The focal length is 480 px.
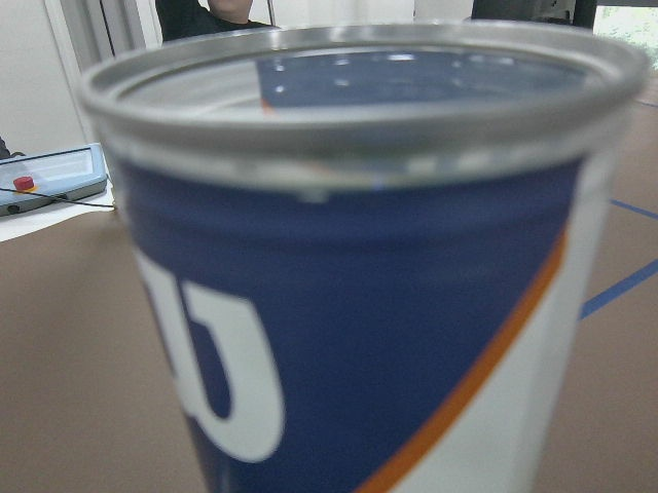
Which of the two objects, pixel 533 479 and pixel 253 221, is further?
pixel 533 479

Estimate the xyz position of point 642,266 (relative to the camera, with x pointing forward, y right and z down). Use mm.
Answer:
(390, 256, 15)

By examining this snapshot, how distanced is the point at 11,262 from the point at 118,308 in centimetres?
15.5

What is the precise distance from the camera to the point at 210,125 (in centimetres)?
13.8

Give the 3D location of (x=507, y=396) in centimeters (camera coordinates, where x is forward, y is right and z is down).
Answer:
(16.9, 6.3, 5.3)

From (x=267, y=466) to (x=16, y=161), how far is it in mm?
1024

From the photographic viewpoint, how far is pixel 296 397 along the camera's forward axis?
0.14 m

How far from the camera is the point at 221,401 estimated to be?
15.2 cm

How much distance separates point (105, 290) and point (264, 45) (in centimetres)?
26.1

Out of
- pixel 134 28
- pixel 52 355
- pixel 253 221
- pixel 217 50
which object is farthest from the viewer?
pixel 134 28

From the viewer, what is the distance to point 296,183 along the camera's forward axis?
12.8 cm

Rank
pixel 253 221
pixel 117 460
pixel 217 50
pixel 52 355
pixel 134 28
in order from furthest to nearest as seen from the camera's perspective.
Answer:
pixel 134 28, pixel 52 355, pixel 117 460, pixel 217 50, pixel 253 221

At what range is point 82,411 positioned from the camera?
288 mm

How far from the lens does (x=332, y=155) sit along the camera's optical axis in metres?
0.13

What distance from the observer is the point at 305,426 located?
13.6 centimetres

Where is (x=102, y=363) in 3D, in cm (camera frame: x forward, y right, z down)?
(32.3, -15.4, 7.8)

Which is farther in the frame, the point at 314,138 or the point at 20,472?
the point at 20,472

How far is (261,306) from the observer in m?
0.13

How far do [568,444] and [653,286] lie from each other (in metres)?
0.18

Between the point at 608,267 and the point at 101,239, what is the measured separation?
1.524 feet

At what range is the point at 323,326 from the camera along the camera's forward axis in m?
0.13

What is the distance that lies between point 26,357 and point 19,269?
5.41 inches

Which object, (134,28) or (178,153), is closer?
(178,153)
